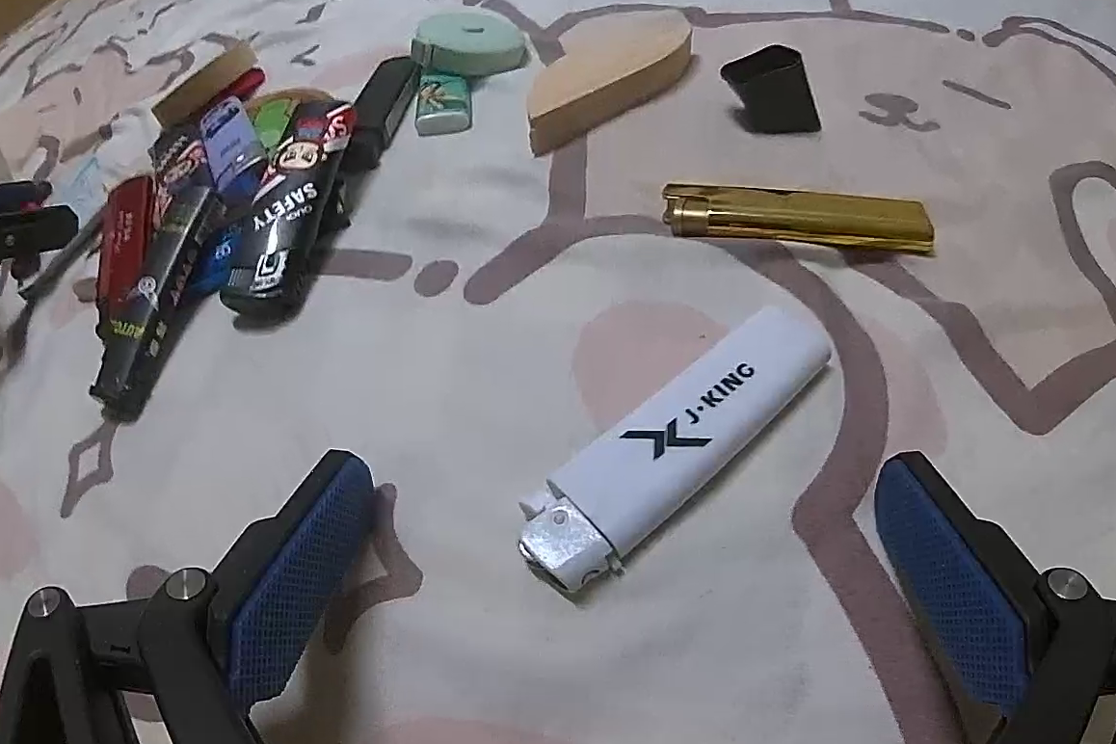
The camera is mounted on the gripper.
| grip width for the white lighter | 0.8 in |
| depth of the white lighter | 4.1 in |
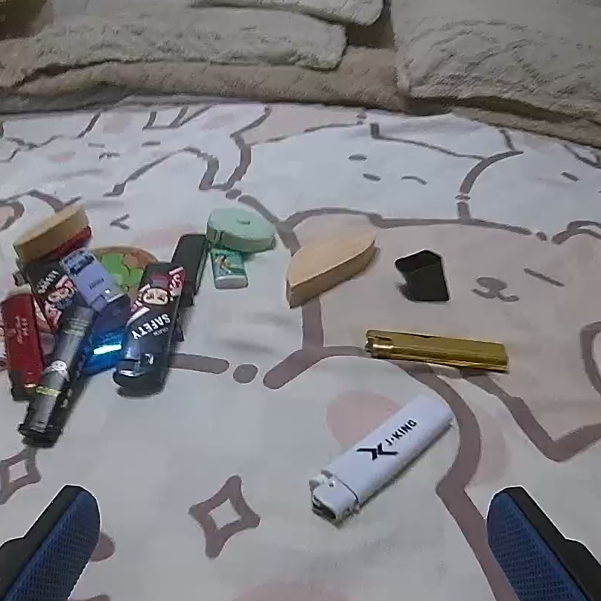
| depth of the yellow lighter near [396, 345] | 9.4 in |
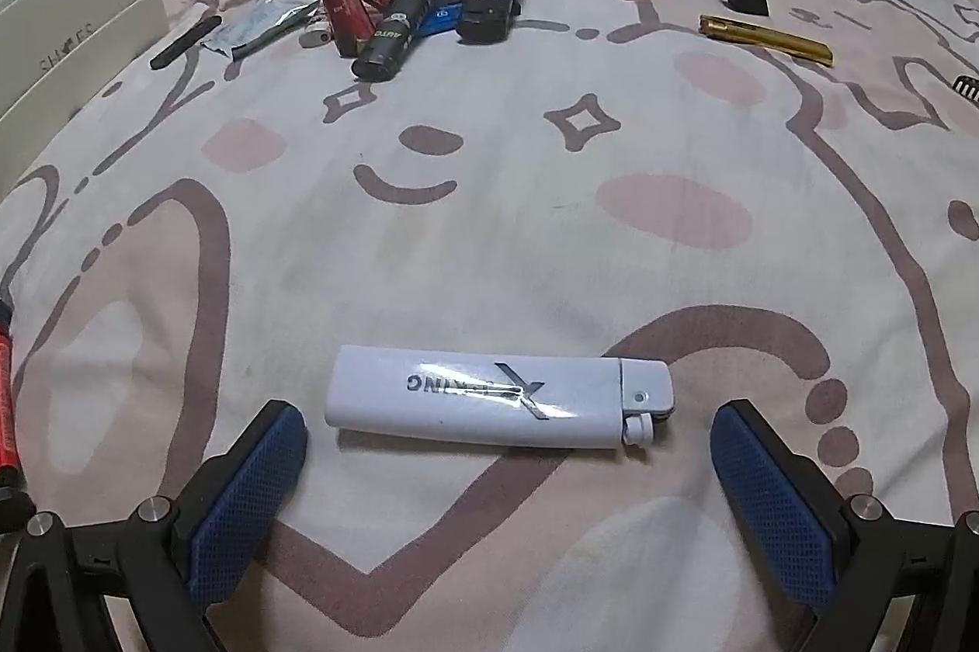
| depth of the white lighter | 3.9 in |
